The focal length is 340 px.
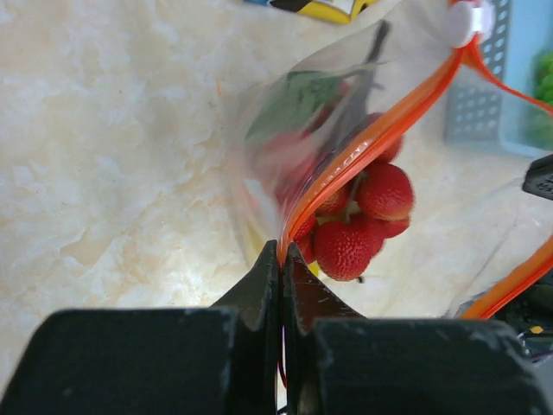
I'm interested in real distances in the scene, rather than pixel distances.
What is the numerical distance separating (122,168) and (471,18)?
287mm

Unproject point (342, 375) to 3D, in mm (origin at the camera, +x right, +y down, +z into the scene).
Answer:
(6, 15, 31)

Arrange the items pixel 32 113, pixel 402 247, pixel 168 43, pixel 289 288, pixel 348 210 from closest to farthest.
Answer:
pixel 289 288 < pixel 348 210 < pixel 32 113 < pixel 168 43 < pixel 402 247

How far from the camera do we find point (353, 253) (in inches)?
8.10

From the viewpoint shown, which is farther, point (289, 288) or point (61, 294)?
point (61, 294)

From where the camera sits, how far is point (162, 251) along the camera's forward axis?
32.5 cm

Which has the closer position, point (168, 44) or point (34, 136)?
point (34, 136)

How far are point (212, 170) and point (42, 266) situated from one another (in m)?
0.17

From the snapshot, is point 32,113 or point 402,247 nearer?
point 32,113

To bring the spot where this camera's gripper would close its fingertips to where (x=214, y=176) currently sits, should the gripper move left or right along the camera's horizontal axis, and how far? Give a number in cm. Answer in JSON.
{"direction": "left", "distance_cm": 6.7}

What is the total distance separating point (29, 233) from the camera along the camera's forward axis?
0.938 ft

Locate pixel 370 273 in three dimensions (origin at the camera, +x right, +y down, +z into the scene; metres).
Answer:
(0.108, 0.080, 0.409)

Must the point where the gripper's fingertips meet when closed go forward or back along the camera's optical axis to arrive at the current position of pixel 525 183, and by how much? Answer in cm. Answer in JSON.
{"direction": "forward", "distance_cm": 1.9}

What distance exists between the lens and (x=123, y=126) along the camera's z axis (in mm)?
306

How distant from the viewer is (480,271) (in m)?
0.47

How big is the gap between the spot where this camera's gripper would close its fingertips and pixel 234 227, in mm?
204

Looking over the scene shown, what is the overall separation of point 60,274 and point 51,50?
193 millimetres

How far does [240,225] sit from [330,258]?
0.523 ft

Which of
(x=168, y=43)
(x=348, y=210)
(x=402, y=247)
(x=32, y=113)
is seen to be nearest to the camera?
(x=348, y=210)

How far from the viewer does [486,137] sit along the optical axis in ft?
1.23

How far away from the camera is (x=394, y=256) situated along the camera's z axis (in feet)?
1.38

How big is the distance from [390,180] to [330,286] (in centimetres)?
21.3

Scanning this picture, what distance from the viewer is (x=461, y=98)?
16.18 inches

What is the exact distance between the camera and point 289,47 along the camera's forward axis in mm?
356

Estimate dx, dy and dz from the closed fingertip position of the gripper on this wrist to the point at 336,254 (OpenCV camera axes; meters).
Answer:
(0.033, 0.009, 0.057)

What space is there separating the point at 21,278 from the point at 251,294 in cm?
29.4

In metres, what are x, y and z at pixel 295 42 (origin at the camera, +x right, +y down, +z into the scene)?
(0.016, -0.176, 0.358)
